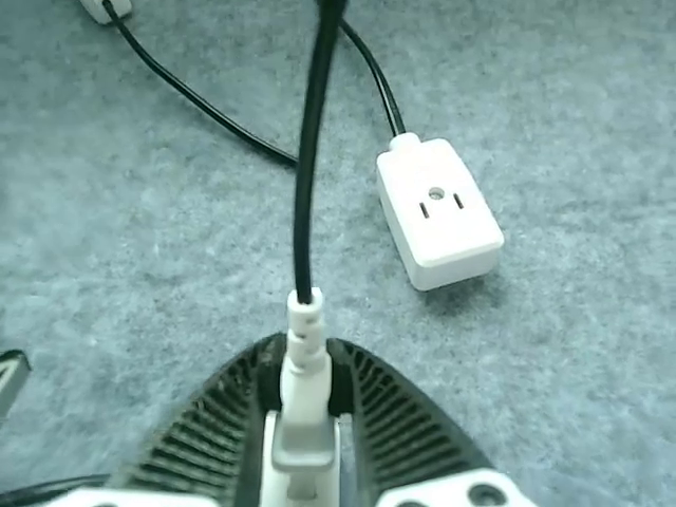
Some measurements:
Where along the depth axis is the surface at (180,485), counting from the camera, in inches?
3.0 in.

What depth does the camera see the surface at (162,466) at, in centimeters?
I'd estimate 7.8 cm.

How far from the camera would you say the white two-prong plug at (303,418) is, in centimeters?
10.7 cm.

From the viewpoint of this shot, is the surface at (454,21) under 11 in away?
Yes

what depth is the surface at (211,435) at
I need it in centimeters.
About 8.5 cm from the camera.

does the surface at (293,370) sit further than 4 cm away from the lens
Yes

